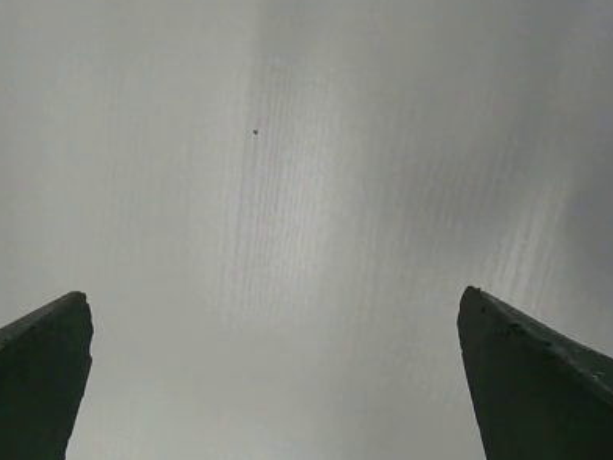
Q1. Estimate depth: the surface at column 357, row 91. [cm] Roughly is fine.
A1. 22cm

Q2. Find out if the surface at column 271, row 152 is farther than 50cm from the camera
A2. No

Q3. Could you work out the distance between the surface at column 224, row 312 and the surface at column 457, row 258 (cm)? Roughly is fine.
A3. 11cm

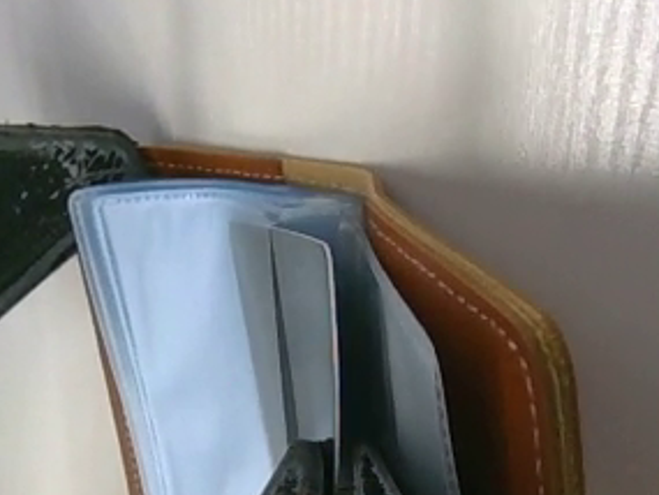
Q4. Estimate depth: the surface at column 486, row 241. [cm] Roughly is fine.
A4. 13cm

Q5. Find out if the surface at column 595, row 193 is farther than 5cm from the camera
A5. Yes

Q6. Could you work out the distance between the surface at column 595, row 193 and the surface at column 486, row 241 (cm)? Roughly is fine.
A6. 2cm

